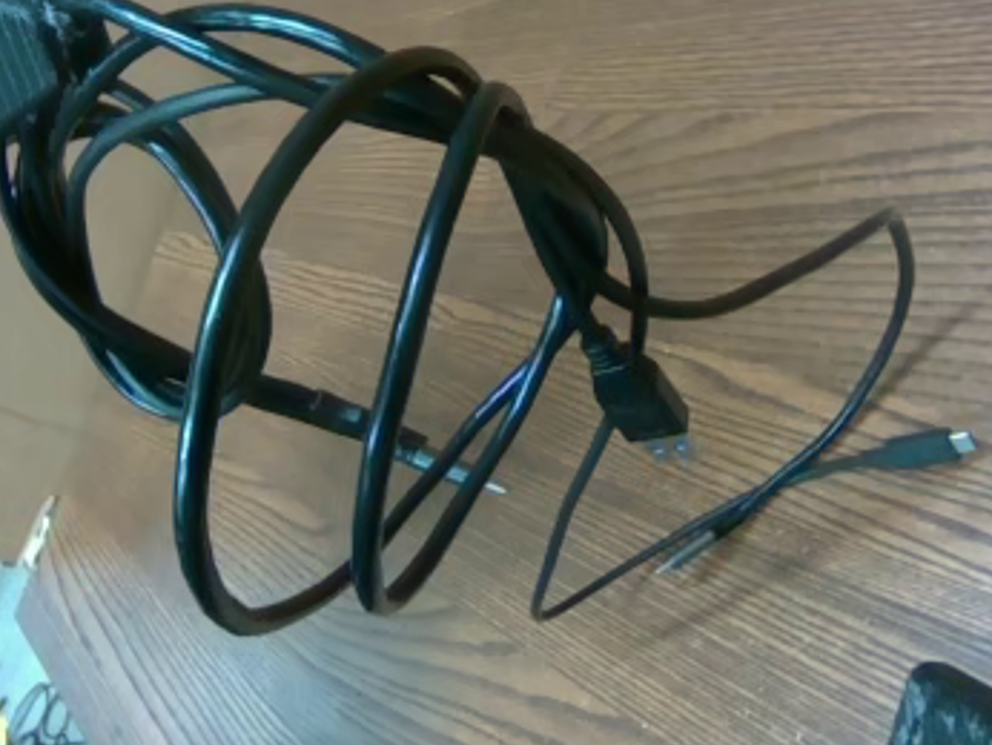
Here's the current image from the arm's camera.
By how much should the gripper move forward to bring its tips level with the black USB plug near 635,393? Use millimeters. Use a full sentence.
Depth-wise, along the approach, the black USB plug near 635,393 lies in front of the fingers by 99mm.
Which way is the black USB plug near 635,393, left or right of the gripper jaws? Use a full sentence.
Measured against the claw, the black USB plug near 635,393 lies right.
